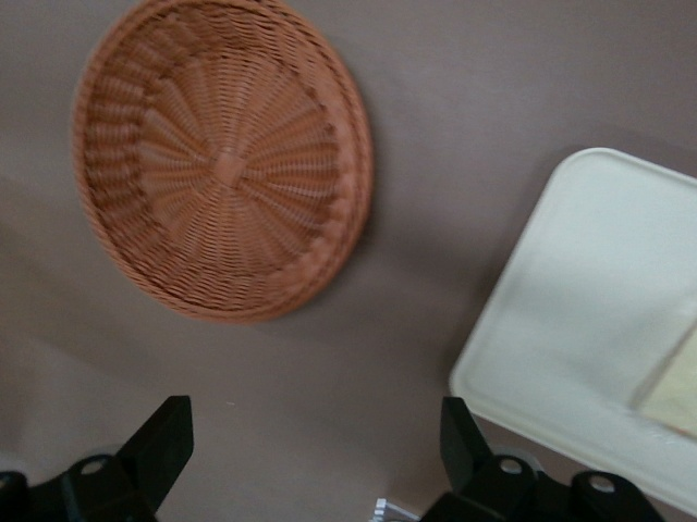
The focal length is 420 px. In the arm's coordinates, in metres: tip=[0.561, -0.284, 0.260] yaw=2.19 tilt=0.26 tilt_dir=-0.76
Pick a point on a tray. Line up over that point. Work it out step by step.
Tray: at (588, 315)
Spot straight below the gripper: (404, 265)
Error right in the picture ≈ 0.166 m
Error up in the picture ≈ -0.040 m
Picture right, in the arm's axes = (cos(yaw), sin(yaw)) = (cos(2.19), sin(2.19)) = (-0.580, 0.814)
Picture up, in the arm's axes = (-sin(yaw), cos(yaw)) = (-0.814, -0.580)
Move = error right × picture right + error up × picture up = 0.166 × (-0.580, 0.814) + (-0.040) × (-0.814, -0.580) = (-0.064, 0.158) m
New position = tip + move = (0.561, -0.284) + (-0.064, 0.158) = (0.497, -0.126) m
Length of the move = √((-0.064)² + 0.158²) = 0.170 m
Lined up before moving (within 0.02 m)? 0.170 ≥ 0.02, so no
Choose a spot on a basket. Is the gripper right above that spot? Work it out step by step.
Basket: at (223, 163)
Spot straight below the gripper: (404, 265)
Error right in the picture ≈ -0.180 m
Error up in the picture ≈ 0.097 m
Picture right, in the arm's axes = (cos(yaw), sin(yaw)) = (cos(2.19), sin(2.19)) = (-0.580, 0.814)
Picture up, in the arm's axes = (-sin(yaw), cos(yaw)) = (-0.814, -0.580)
Move = error right × picture right + error up × picture up = -0.180 × (-0.580, 0.814) + 0.097 × (-0.814, -0.580) = (0.025, -0.203) m
New position = tip + move = (0.561, -0.284) + (0.025, -0.203) = (0.586, -0.487) m
Length of the move = √(0.025² + (-0.203)²) = 0.205 m
Lined up (within 0.02 m)? 0.205 ≥ 0.02, so no
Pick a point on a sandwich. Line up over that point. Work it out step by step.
Sandwich: at (677, 389)
Spot straight below the gripper: (404, 265)
Error right in the picture ≈ 0.245 m
Error up in the picture ≈ -0.103 m
Picture right, in the arm's axes = (cos(yaw), sin(yaw)) = (cos(2.19), sin(2.19)) = (-0.580, 0.814)
Picture up, in the arm's axes = (-sin(yaw), cos(yaw)) = (-0.814, -0.580)
Move = error right × picture right + error up × picture up = 0.245 × (-0.580, 0.814) + (-0.103) × (-0.814, -0.580) = (-0.058, 0.259) m
New position = tip + move = (0.561, -0.284) + (-0.058, 0.259) = (0.503, -0.025) m
Length of the move = √((-0.058)² + 0.259²) = 0.265 m
Lined up before moving (within 0.02 m)? 0.265 ≥ 0.02, so no
